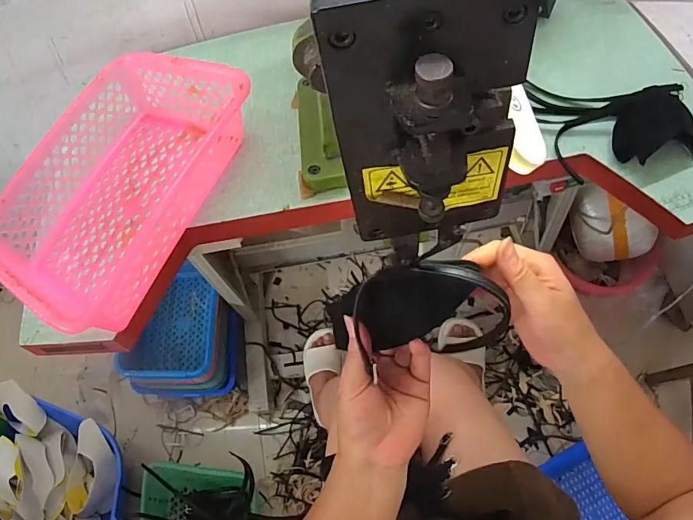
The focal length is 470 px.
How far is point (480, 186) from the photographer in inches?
8.55

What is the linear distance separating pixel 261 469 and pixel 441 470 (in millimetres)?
726

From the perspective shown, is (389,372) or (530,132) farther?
(389,372)

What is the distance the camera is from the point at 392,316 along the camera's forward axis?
1.039ft

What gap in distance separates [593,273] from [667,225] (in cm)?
74.4

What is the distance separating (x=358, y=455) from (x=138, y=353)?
1.091 meters

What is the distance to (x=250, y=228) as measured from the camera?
23.06 inches

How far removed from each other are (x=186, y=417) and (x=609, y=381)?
118.5 cm

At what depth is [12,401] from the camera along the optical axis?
1.110 m

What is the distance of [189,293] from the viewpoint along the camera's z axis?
128.6 centimetres

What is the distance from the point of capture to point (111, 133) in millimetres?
623

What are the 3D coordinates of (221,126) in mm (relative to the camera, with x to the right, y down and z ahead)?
(-149, -151, 521)

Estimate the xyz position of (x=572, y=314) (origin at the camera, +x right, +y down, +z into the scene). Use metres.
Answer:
(0.161, 0.044, 0.310)

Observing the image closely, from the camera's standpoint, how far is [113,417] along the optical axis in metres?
1.256

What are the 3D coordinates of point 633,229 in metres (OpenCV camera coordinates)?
(0.679, -0.049, 0.965)

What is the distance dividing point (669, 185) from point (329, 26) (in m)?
0.526

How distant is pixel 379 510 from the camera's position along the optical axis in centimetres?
33.0

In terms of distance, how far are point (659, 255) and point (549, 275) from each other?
3.567 feet

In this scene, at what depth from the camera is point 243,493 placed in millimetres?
963
